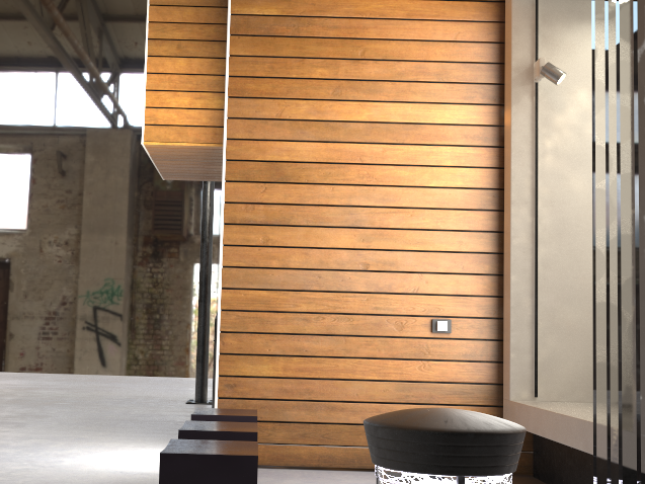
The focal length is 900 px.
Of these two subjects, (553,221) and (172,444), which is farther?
(553,221)

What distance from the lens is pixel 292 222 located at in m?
5.58

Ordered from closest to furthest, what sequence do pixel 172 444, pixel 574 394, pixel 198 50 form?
1. pixel 172 444
2. pixel 574 394
3. pixel 198 50

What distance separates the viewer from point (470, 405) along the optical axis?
18.2 feet

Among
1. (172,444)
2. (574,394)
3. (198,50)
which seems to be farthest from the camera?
(198,50)

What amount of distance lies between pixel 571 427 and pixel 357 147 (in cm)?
219

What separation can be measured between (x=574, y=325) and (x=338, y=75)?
2.10 m

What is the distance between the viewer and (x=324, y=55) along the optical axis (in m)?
5.70

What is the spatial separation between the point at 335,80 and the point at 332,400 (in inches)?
78.6

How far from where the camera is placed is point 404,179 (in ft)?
18.6

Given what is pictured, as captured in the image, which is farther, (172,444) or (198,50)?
(198,50)

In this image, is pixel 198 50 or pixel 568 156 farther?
pixel 198 50

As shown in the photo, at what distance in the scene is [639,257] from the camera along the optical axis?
1163 mm

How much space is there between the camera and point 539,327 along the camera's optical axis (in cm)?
544

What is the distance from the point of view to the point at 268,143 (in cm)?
562

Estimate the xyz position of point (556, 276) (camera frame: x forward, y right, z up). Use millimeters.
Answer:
(5478, 1392, -210)

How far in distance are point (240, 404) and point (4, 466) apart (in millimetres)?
1430

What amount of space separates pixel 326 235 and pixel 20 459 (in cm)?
234

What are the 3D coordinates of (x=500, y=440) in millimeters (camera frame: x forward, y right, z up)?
(1426, 278, -312)

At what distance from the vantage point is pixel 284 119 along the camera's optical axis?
5658mm

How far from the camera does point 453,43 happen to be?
5.77m

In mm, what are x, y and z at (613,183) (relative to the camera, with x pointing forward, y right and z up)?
(1269, 399, 80)

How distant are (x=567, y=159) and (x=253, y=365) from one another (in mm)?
2275
